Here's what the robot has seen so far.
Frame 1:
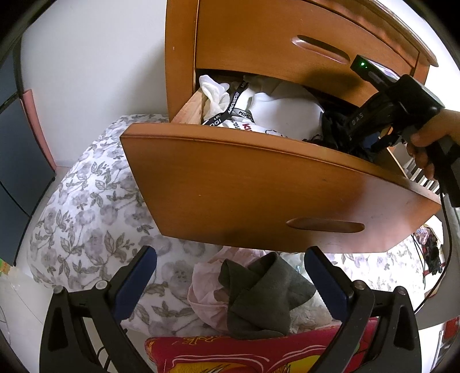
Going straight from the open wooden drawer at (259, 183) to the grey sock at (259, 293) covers 16.6 centimeters.
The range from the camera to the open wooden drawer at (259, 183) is 12.2 centimeters.
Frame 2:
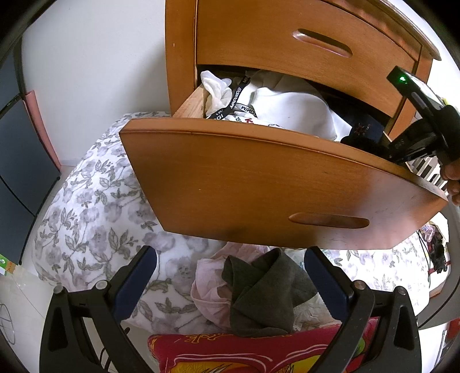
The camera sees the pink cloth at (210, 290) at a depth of 24.8 centimeters.
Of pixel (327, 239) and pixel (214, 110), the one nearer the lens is pixel (327, 239).
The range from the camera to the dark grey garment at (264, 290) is 21.0 centimeters.
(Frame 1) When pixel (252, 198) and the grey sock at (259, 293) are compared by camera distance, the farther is the grey sock at (259, 293).
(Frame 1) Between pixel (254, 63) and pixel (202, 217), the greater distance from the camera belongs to pixel (254, 63).
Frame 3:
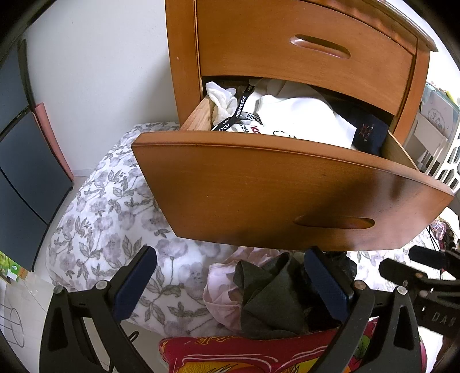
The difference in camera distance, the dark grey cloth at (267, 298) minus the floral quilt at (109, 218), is -17.5 centimeters.
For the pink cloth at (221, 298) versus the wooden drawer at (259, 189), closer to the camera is the wooden drawer.
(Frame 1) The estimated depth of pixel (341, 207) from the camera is 13.2 centimeters.
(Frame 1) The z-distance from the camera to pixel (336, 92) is 21.2 centimeters.
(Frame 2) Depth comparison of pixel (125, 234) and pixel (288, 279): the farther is pixel (125, 234).
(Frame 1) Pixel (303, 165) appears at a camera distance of 10.4 centimeters.
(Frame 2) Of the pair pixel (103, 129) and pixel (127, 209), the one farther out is pixel (103, 129).
